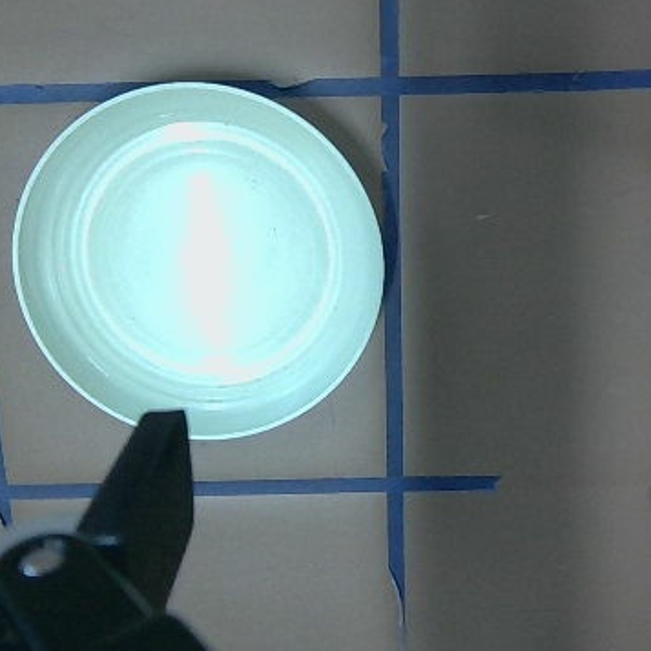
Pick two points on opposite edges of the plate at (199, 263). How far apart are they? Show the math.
Real span ≈ 19.8 cm
Edges: (16, 217), (380, 301)
Span in pixels = sqrt((380 - 16)^2 + (301 - 217)^2) = 374 px
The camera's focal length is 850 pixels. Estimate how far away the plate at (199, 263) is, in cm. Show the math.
Depth = focal length * real span / span in pixels = 850 * 19.8 / 374 = 45.0 cm
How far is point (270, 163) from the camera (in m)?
0.456
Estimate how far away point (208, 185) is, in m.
0.461
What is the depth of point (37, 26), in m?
0.449
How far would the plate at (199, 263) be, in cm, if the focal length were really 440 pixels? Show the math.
Depth = focal length * real span / span in pixels = 440 * 19.8 / 374 = 23.3 cm
